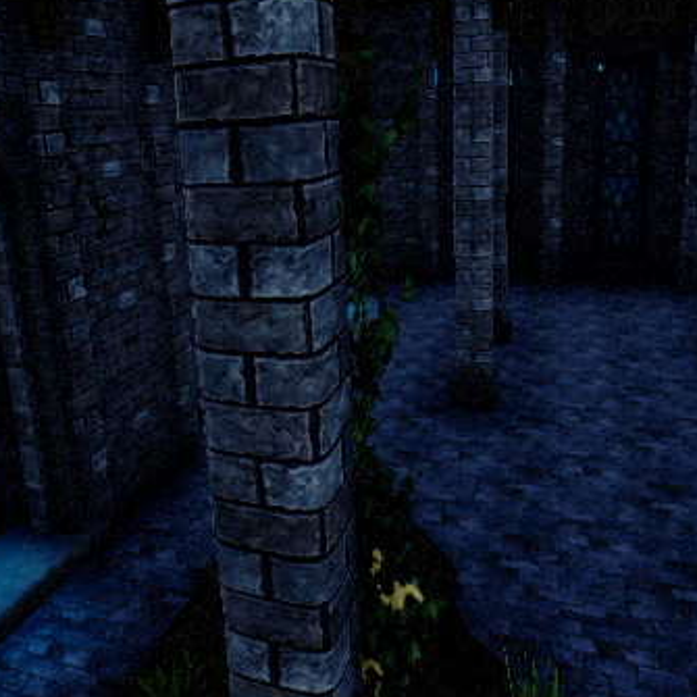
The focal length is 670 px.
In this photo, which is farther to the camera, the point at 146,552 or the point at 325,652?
the point at 146,552

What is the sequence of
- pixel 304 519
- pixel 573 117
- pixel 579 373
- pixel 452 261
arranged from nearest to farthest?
pixel 304 519 → pixel 579 373 → pixel 573 117 → pixel 452 261

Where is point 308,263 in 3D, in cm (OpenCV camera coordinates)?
(-14, -30, 222)

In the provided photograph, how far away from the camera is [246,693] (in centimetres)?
286

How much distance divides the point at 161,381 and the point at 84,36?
4.19 metres

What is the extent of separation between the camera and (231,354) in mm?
2365

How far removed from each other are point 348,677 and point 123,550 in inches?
204

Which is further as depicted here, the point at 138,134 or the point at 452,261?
the point at 452,261

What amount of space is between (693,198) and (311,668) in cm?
1610

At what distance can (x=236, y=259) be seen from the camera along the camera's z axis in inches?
88.1

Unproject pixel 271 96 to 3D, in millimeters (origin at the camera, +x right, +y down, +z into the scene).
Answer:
(-249, -806, 2026)

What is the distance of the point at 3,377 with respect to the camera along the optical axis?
20.2 feet

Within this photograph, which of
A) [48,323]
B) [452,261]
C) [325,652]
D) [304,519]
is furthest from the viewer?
[452,261]

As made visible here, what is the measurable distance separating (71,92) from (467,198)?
221 inches

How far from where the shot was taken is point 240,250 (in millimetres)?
2225

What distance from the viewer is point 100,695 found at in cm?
562

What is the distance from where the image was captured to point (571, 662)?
19.8 feet

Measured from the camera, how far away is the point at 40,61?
5.70 meters

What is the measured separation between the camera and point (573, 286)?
678 inches

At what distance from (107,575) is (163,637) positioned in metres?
1.18

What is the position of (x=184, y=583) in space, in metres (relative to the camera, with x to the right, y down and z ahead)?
(-1.70, 2.33, 6.90)

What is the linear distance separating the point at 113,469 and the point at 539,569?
4614 mm

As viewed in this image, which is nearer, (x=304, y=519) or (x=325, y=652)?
(x=304, y=519)
